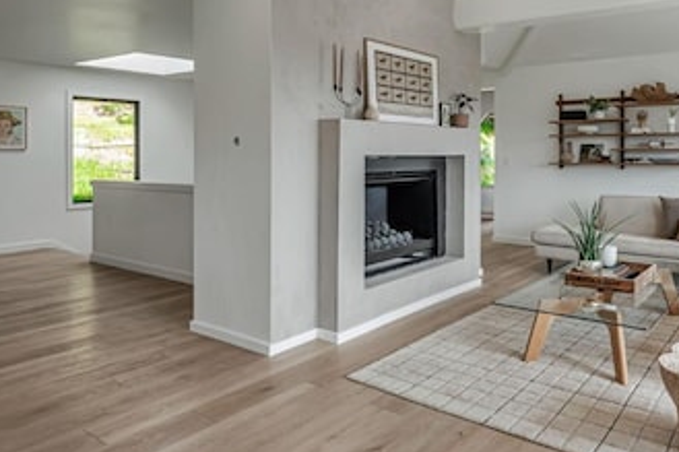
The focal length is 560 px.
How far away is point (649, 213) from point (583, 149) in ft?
4.46

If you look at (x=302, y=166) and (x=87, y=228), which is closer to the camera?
(x=302, y=166)

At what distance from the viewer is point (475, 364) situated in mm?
3312

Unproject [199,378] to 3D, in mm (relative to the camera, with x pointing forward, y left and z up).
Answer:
(3480, 722, -821)

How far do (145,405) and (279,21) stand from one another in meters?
2.23

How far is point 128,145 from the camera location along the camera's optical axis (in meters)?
9.11

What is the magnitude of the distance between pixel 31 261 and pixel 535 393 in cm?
634

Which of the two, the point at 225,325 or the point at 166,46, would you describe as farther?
the point at 166,46

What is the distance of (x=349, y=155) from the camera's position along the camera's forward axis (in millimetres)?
3823

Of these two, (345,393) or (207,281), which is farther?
(207,281)

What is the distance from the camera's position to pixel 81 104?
28.3 feet

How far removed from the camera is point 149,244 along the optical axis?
6388mm

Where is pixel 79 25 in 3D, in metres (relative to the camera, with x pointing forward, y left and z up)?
(5.65, 2.32, 1.88)

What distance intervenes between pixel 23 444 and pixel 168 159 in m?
7.02

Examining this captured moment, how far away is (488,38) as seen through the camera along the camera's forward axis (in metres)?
6.48

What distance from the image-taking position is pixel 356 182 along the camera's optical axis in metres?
3.89

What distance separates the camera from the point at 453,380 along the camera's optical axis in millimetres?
3116

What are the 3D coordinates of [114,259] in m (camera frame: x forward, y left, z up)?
(6.88, 2.34, -0.31)

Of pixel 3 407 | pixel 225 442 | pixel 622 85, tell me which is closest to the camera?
pixel 225 442

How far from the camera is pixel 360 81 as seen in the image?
4099mm

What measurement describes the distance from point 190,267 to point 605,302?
158 inches

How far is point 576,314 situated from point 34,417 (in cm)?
270

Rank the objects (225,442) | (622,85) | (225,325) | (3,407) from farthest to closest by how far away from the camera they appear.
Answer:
(622,85), (225,325), (3,407), (225,442)
